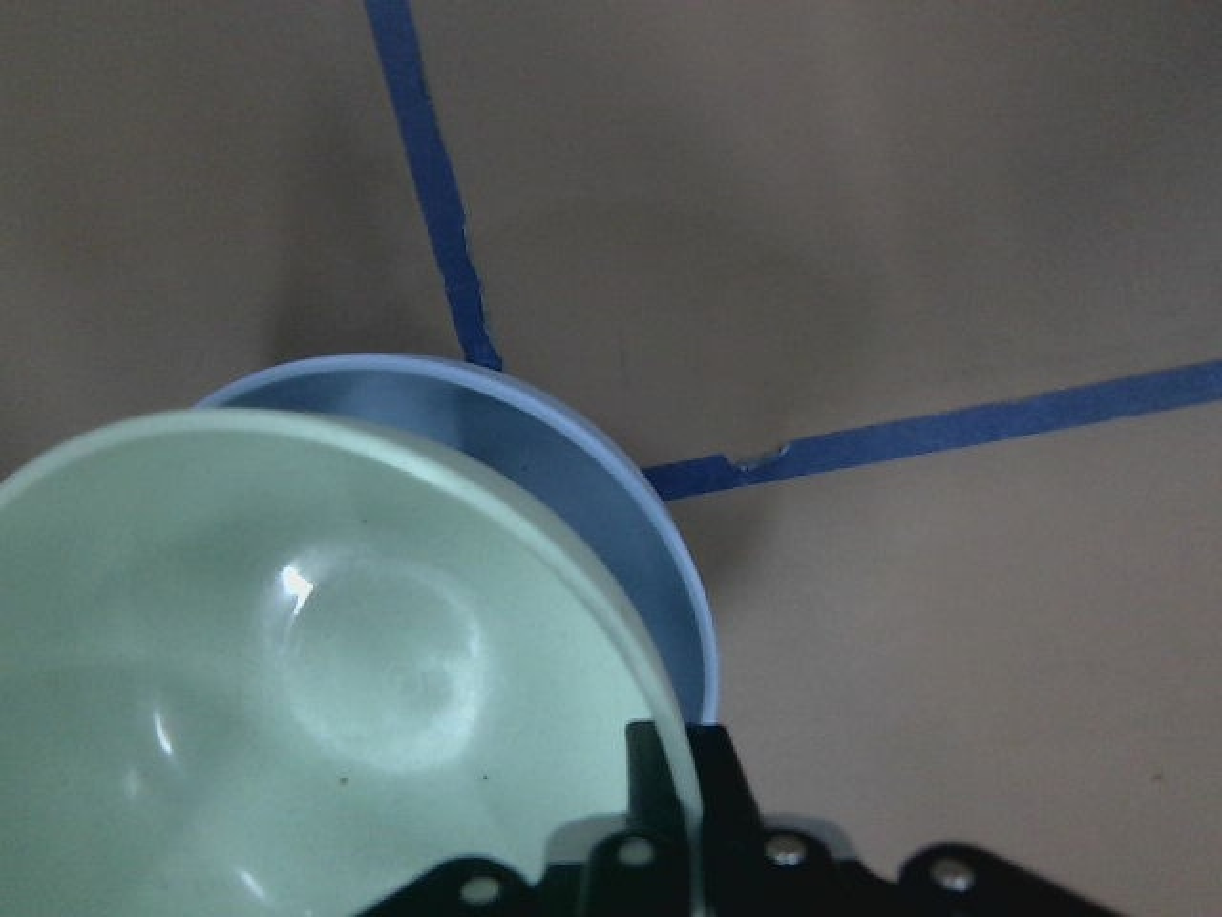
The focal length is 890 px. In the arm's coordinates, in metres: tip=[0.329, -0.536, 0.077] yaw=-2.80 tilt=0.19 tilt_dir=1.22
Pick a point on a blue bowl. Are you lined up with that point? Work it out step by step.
Blue bowl: pixel (642, 524)
Going straight down, the gripper lands at: (695, 591)
Offset right in the picture ≈ -0.012 m
Offset up in the picture ≈ 0.026 m
Picture right, in the arm's axes = (cos(yaw), sin(yaw)) = (cos(-2.80), sin(-2.80)) = (-0.942, -0.335)
Picture up, in the arm's axes = (-sin(yaw), cos(yaw)) = (0.335, -0.942)
Move = offset right · picture right + offset up · picture up = -0.012 · (-0.942, -0.335) + 0.026 · (0.335, -0.942) = (0.020, -0.020) m
Target = tip + move = (0.329, -0.536) + (0.020, -0.020) = (0.349, -0.556) m
Length of the move = √(0.020² + (-0.020)²) = 0.028 m
Lined up (within 0.02 m)? 0.028 ≥ 0.02, so no
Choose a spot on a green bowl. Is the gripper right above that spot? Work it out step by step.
Green bowl: pixel (325, 669)
Going straight down, the gripper lands at: (695, 591)
Offset right in the picture ≈ -0.082 m
Offset up in the picture ≈ 0.000 m
Picture right, in the arm's axes = (cos(yaw), sin(yaw)) = (cos(-2.80), sin(-2.80)) = (-0.942, -0.335)
Picture up, in the arm's axes = (-sin(yaw), cos(yaw)) = (0.335, -0.942)
Move = offset right · picture right + offset up · picture up = -0.082 · (-0.942, -0.335) + 0.000 · (0.335, -0.942) = (0.077, 0.027) m
Target = tip + move = (0.329, -0.536) + (0.077, 0.027) = (0.406, -0.509) m
Length of the move = √(0.077² + 0.027²) = 0.082 m
Lined up (within 0.02 m)? 0.082 ≥ 0.02, so no
